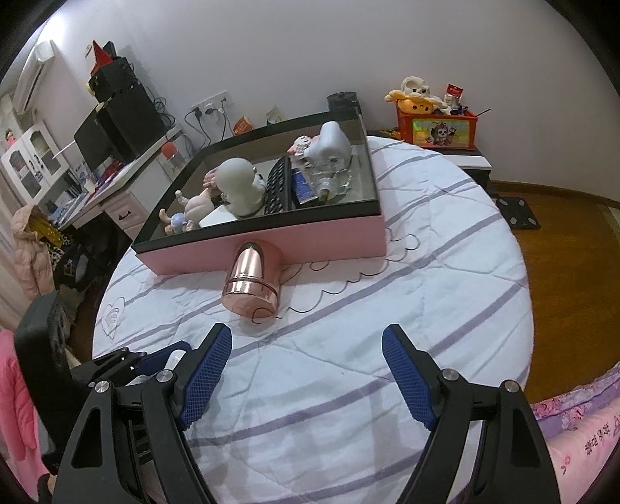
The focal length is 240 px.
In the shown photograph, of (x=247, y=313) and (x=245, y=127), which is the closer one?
(x=247, y=313)

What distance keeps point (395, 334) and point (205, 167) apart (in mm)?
418

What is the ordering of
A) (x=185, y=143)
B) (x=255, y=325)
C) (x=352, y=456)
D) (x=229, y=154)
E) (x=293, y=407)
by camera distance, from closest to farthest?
1. (x=352, y=456)
2. (x=293, y=407)
3. (x=255, y=325)
4. (x=229, y=154)
5. (x=185, y=143)

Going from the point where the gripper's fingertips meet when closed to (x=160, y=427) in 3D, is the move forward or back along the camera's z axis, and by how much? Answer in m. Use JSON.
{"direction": "back", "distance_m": 0.080}

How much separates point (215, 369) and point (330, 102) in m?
1.063

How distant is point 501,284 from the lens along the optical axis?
0.147 meters

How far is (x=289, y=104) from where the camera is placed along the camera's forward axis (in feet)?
3.168

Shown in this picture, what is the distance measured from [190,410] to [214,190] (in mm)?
352

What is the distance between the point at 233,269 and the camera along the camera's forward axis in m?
0.195

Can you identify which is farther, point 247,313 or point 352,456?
point 247,313

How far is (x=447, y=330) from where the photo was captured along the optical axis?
0.477 ft

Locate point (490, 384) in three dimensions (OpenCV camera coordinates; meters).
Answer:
(0.126, 0.080, 0.111)

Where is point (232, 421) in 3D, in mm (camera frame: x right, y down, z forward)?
(-55, 117, 146)

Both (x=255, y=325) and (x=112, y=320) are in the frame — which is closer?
(x=255, y=325)

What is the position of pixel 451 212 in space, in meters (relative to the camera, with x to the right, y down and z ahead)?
(0.146, -0.054, 0.204)

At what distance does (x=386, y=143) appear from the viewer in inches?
12.34

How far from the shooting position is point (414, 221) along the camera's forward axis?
211mm

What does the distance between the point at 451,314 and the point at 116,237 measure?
2.036 m

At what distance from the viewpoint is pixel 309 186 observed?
260 mm

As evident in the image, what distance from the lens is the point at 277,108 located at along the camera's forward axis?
990 mm

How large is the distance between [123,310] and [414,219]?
37.5 centimetres

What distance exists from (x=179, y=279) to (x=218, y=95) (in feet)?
3.781

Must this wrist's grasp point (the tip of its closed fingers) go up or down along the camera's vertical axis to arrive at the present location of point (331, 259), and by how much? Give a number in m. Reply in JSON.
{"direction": "up", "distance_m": 0.042}

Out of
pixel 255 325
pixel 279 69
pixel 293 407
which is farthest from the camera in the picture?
pixel 279 69

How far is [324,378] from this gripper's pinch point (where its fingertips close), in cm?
4.9

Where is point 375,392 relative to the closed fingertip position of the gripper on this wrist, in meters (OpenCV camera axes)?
(0.045, 0.047, 0.008)

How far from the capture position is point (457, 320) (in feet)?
0.482
